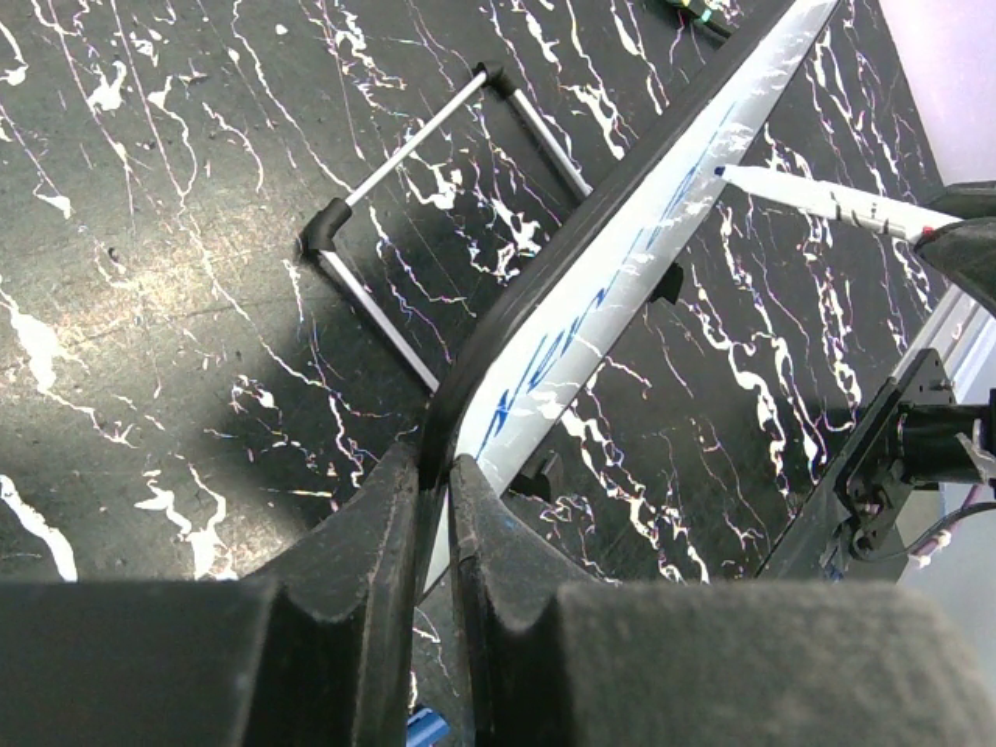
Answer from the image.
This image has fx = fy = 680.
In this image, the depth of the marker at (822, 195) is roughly 8.0 inches.
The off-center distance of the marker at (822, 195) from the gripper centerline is 4.6 inches to the right.
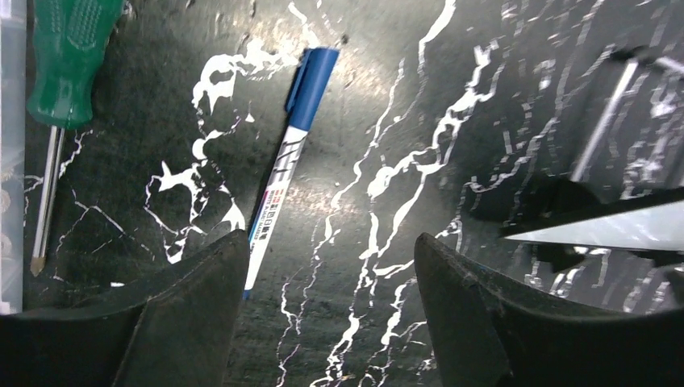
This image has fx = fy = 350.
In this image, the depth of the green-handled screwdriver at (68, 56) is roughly 4.9 inches.
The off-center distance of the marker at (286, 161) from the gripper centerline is 0.9 inches to the left.
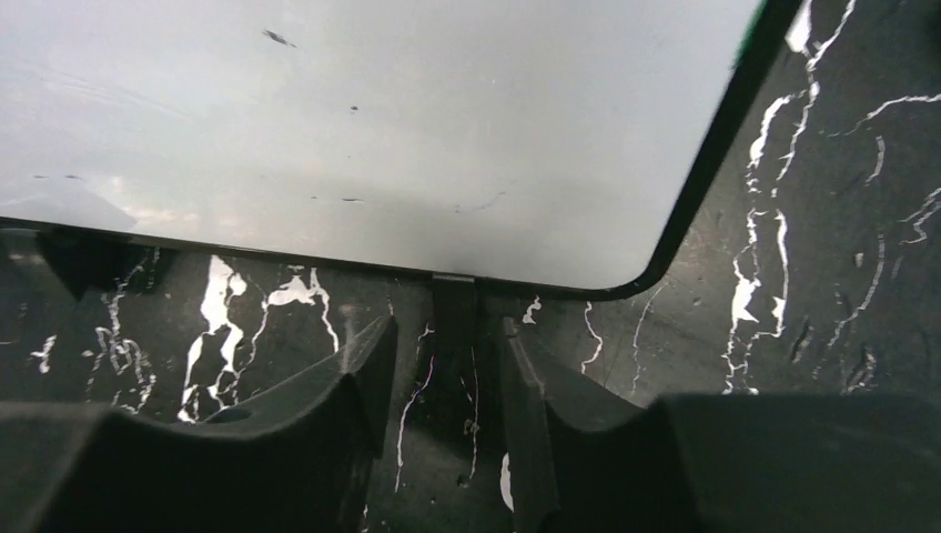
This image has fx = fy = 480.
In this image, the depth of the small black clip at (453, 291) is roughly 6.2 inches.
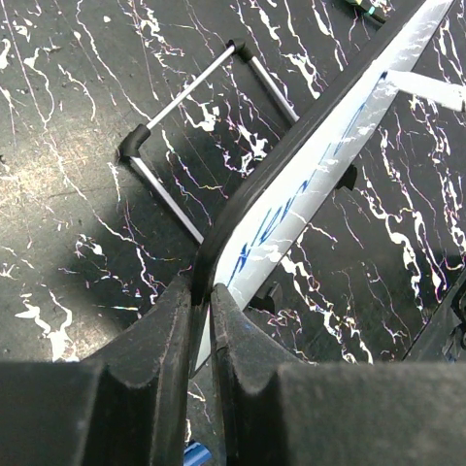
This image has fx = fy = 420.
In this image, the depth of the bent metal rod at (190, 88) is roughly 12.8 inches.
